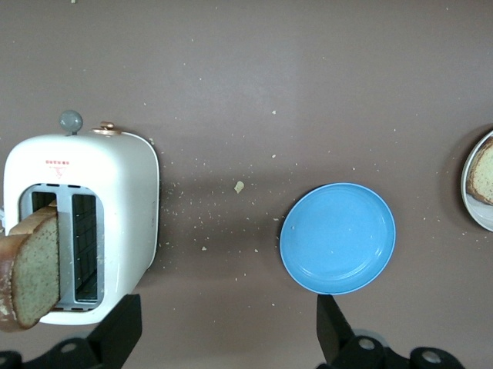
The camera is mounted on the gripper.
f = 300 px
Question: If the toaster had to be moved to sit on the centre marker, should it go left or right?
Answer: right

Question: To drag the toaster toward the middle of the image, which side of it do you hold, left or right?
Answer: right

